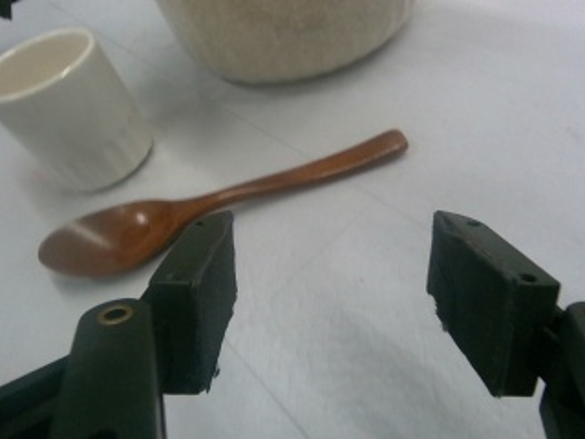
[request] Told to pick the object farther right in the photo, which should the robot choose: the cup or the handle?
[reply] The handle.
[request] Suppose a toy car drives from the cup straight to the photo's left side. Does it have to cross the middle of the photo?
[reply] No.
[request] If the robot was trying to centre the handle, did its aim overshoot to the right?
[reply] No.
